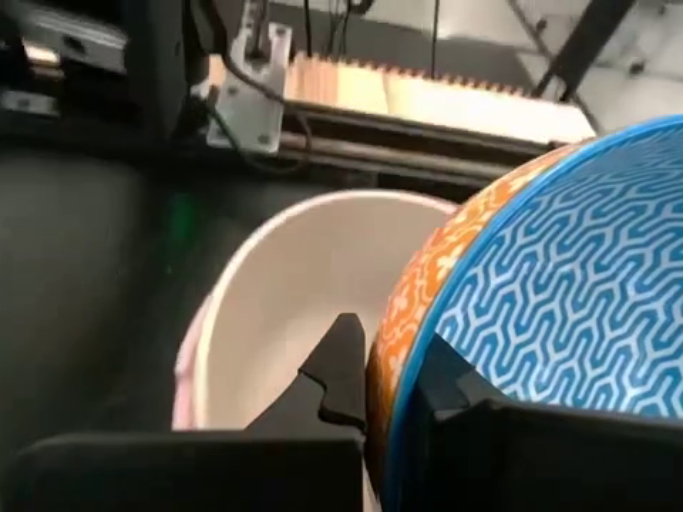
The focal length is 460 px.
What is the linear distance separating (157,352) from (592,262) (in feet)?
0.660

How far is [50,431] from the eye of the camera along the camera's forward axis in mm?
200

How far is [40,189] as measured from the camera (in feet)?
0.933

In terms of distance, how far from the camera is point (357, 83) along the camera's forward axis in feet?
1.479

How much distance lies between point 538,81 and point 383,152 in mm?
2160

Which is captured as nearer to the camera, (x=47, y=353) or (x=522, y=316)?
(x=522, y=316)

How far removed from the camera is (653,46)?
287.6 centimetres

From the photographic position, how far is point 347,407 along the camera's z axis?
0.065 metres

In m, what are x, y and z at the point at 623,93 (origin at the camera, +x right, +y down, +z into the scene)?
(1.398, -0.809, 2.379)

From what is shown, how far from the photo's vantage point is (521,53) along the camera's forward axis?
2375 mm

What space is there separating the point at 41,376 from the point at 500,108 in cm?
44.3

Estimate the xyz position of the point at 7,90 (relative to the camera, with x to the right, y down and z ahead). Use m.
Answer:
(-0.248, -0.124, 0.326)

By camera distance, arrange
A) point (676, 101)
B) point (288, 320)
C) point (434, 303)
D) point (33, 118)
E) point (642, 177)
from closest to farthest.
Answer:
point (434, 303), point (642, 177), point (288, 320), point (33, 118), point (676, 101)

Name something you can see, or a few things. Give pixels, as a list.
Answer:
- cream-white bowl [282, 286]

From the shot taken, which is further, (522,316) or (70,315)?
(70,315)

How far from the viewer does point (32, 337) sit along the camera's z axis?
224mm

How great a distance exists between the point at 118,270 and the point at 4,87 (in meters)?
0.192

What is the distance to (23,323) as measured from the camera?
0.228 m
